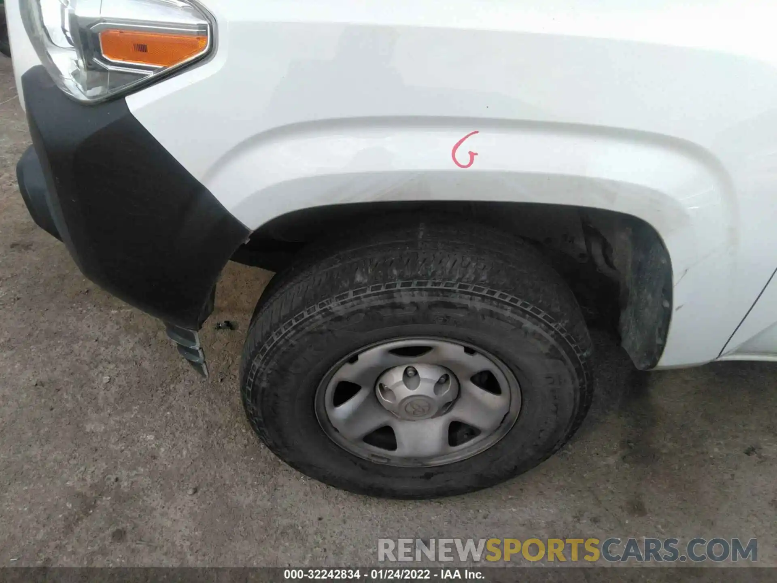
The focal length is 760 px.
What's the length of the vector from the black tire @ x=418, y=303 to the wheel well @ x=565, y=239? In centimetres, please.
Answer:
48 centimetres
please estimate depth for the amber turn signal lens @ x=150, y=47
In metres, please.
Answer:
1.29 metres
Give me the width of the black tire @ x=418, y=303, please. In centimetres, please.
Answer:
70 centimetres
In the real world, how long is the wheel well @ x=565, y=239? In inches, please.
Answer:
37 inches
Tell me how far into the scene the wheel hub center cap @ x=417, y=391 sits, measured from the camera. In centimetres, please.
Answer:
166 centimetres
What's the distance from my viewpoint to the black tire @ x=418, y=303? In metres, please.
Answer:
1.49 metres
